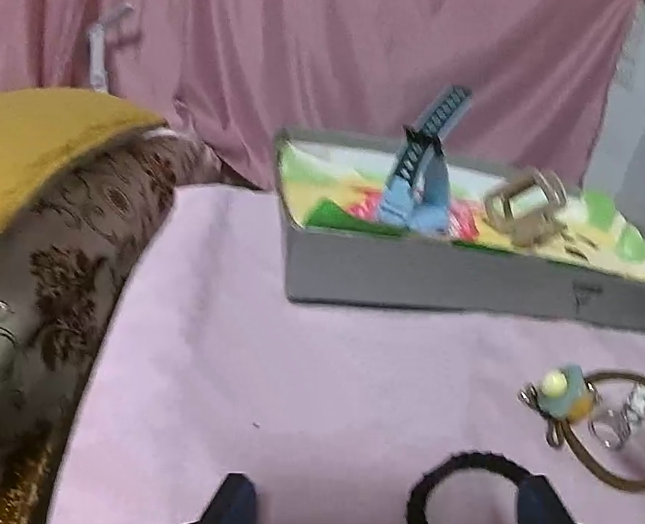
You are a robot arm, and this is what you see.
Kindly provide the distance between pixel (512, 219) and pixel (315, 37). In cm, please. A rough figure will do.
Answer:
108 centimetres
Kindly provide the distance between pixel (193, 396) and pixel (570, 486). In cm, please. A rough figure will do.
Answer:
14 centimetres
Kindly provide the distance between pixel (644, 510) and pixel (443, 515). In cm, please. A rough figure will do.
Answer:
9 centimetres
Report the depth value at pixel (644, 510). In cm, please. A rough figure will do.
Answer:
13 centimetres
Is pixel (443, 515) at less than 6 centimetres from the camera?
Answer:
no
